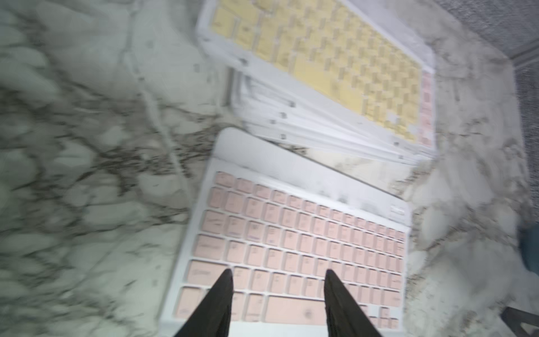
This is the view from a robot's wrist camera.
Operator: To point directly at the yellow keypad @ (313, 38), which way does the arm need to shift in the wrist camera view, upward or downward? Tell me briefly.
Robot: Move the hand up.
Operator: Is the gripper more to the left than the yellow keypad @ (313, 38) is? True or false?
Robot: True
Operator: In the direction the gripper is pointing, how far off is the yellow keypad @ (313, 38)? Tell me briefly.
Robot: 5.1 inches ahead.
